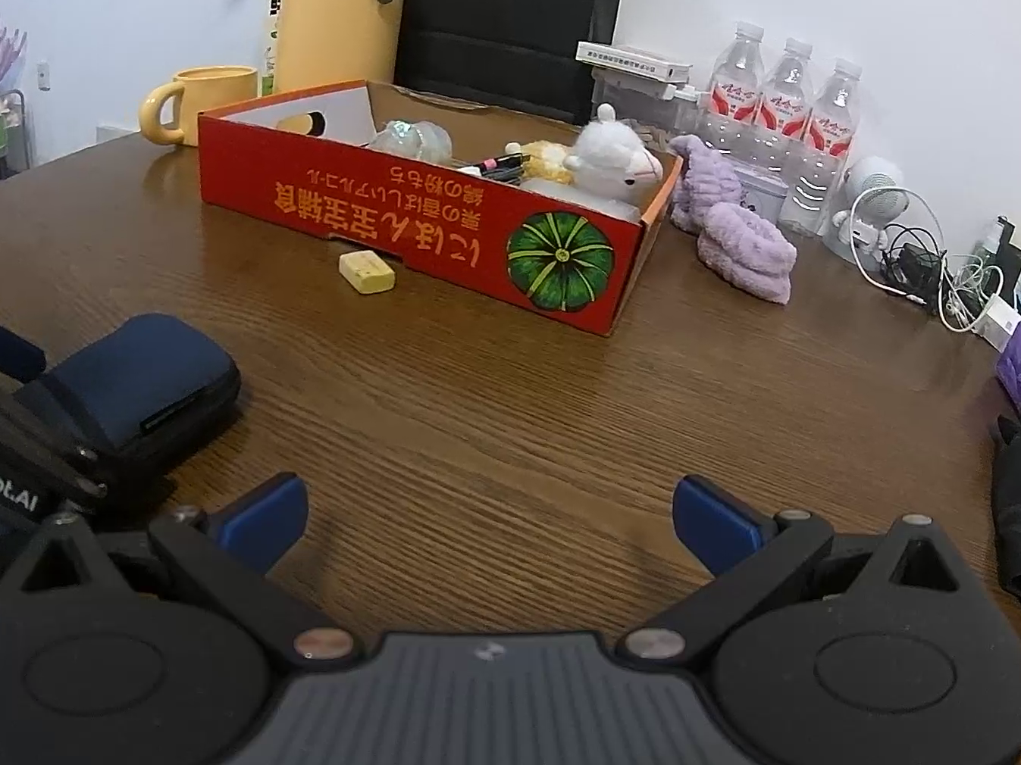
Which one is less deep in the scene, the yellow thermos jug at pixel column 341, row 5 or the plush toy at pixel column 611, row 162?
the plush toy
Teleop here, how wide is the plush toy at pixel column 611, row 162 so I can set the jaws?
about 6.1 centimeters
